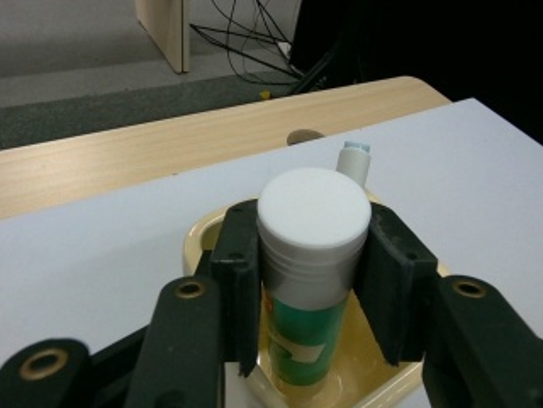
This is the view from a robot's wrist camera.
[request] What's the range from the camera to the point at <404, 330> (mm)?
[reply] 76 millimetres.
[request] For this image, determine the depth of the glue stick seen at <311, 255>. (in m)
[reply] 0.082 metres.
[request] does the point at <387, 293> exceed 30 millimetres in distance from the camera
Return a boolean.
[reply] True
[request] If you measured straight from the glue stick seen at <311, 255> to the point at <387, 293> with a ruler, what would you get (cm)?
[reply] 1.8 centimetres.
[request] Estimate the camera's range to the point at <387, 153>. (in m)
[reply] 0.368 metres.
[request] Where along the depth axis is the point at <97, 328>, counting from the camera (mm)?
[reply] 212 millimetres.
